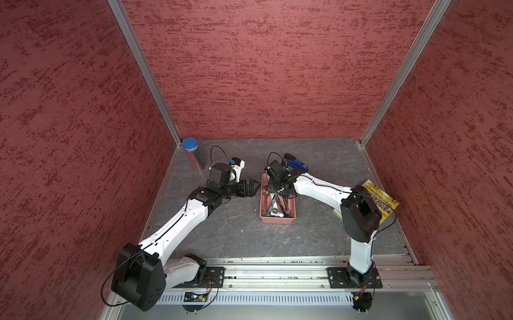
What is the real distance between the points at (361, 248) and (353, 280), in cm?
18.5
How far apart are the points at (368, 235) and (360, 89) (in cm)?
78.5
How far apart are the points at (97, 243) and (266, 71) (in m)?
0.946
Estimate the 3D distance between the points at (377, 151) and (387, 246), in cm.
53.1
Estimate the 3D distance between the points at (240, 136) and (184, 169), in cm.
39.9
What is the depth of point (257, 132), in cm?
123.0
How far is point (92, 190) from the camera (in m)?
0.641
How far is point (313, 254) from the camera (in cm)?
81.8
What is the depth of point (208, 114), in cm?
111.3
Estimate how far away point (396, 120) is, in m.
0.979
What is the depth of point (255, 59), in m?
0.873
